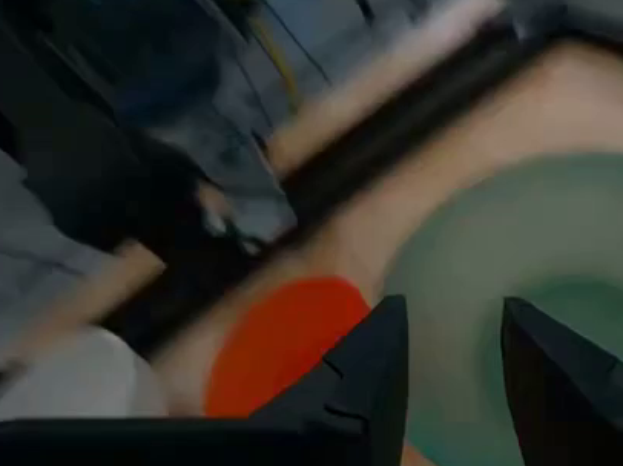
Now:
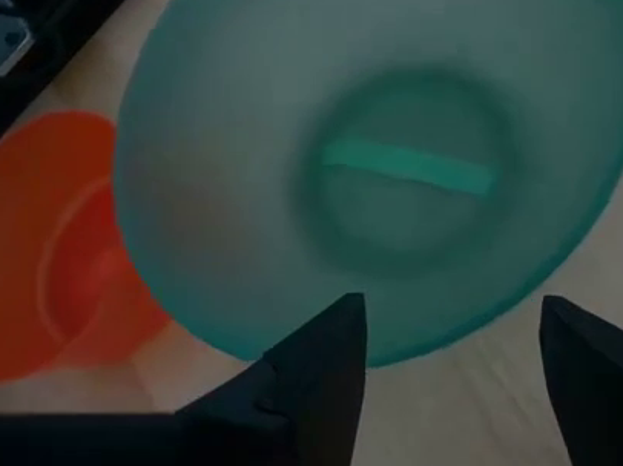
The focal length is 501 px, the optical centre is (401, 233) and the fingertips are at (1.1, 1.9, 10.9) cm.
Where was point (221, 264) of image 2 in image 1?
[426, 407]
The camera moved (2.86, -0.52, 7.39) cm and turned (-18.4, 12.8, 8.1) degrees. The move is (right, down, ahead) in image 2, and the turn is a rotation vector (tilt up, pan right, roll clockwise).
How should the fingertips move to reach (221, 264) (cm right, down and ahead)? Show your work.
Same point in image 1: (426, 407)
Lens distortion: small
With the camera's turn undone = (426, 407) rotated by (18.4, -12.8, -8.1) degrees = (327, 243)
Shift in x = 327 - 221 = 106 px
Pixels from centre = 327 - 401 = -74 px
Depth = (focal length · move right - pixels from centre · move ahead) / shift = (501 · 2.86 - (-74) · 7.39) / 106 = (1432.86 - (-546.86)) / 106 = 1979.72 / 106 = 18.7 cm
Right of the camera = (x - centre x) · depth / focal length = (221 - 401) · 18.7 / 501 = -6.7 cm
Down from the camera = (y - centre y) · depth / focal length = (264 - 233) · 18.7 / 501 = 1.2 cm
Offset = (right, down, depth) - fingertips = (-6.7, 1.2, 18.7) - (1.1, 1.9, 10.9) = (-7.8, -0.7, 7.8) cm
If I closed now, would that point be between the fingertips? no
